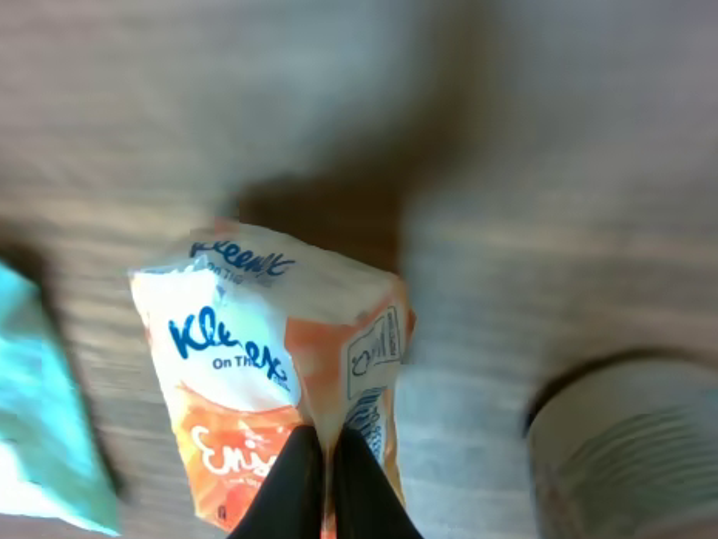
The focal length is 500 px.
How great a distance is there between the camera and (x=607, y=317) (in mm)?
128

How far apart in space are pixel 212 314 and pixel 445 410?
3.22 inches

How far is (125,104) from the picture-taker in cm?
11.7

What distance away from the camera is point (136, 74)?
11.3 centimetres

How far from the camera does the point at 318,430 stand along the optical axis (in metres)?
0.089

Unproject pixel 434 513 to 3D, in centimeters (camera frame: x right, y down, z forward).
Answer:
(2.5, 8.3, 17.0)

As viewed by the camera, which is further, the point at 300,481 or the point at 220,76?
the point at 220,76

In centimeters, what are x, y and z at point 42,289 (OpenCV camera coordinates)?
(-9.6, 0.6, 14.6)

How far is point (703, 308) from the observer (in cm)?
12.4

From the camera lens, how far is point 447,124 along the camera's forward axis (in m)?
0.111

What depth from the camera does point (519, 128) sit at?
110mm

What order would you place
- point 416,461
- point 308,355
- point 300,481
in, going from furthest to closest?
1. point 416,461
2. point 308,355
3. point 300,481

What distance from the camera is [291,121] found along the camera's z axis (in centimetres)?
11.5

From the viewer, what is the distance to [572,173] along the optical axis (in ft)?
0.371

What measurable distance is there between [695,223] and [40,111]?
6.19 inches

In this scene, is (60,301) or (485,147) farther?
(60,301)

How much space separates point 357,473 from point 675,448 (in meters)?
0.062

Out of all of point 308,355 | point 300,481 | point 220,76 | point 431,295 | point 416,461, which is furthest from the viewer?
point 416,461

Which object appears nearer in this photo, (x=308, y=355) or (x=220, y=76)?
(x=308, y=355)

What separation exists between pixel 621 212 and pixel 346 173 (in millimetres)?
63

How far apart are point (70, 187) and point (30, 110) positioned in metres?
0.021

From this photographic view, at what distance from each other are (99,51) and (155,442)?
0.126m

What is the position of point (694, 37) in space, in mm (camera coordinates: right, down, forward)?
(64, -44, 98)
